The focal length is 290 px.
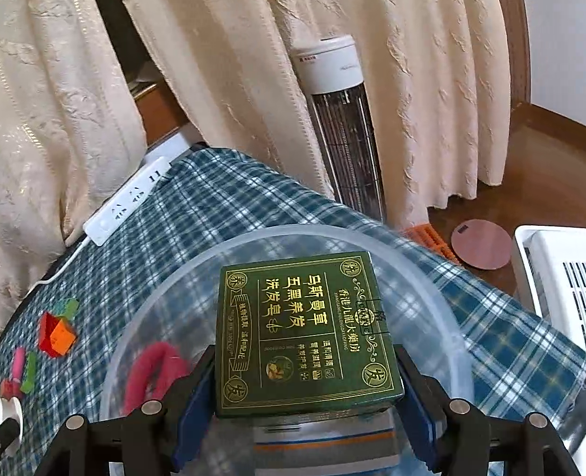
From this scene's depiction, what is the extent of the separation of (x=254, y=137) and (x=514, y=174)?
1436 mm

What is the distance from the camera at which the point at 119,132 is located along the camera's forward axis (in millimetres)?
366

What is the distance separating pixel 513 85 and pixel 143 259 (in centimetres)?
222.3

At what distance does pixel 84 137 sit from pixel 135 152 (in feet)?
0.326

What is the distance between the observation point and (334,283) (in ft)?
0.369

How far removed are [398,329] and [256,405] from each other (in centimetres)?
10.6

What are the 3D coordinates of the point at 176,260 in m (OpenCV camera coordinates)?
(-0.120, 0.021, 0.281)

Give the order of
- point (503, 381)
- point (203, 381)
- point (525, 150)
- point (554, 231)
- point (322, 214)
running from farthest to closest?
point (525, 150) > point (554, 231) > point (322, 214) > point (503, 381) > point (203, 381)

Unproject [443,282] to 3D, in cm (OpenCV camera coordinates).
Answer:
(9.6, 2.7, 16.5)

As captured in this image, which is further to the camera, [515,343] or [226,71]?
[226,71]

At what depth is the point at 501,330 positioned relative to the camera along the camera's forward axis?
0.126 meters

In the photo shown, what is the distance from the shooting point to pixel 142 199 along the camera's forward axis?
44.6 cm

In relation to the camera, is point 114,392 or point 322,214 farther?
point 322,214

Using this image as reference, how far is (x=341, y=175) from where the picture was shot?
2.045ft

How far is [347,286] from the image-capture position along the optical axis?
11.1 cm

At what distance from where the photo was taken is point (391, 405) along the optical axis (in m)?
0.083

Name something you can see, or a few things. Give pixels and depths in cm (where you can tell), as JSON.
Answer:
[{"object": "white-and-blue box", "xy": [330, 454], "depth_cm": 9.7}, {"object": "pink hair band", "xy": [150, 372]}]

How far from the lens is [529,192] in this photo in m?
1.098
